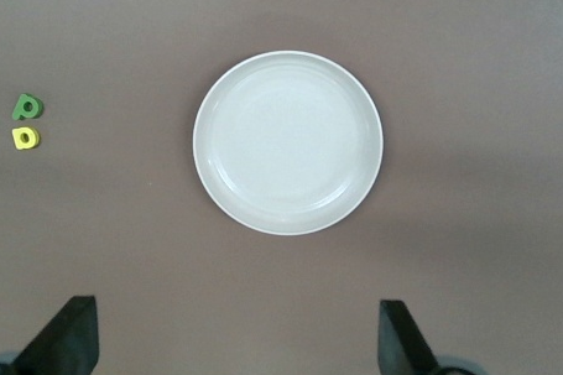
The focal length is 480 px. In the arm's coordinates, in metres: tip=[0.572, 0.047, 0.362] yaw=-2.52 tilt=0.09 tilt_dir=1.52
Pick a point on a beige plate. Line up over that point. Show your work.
Beige plate: at (286, 142)
Spot straight below the gripper: (278, 129)
Offset right in the image ≈ 0.008 m
Offset up in the image ≈ -0.016 m
Image right, in the arm's axes = (cos(yaw), sin(yaw)) = (cos(-2.52), sin(-2.52)) = (-0.813, -0.582)
Image up, in the arm's axes = (-sin(yaw), cos(yaw)) = (0.582, -0.813)
Move = offset right * image right + offset up * image up = 0.008 * (-0.813, -0.582) + (-0.016) * (0.582, -0.813) = (-0.016, 0.008) m
Goal = tip + move = (0.572, 0.047) + (-0.016, 0.008) = (0.556, 0.055) m
Length of the move = sqrt((-0.016)^2 + 0.008^2) = 0.018 m
Lined up before moving (within 0.02 m)? 0.018 < 0.02, so yes
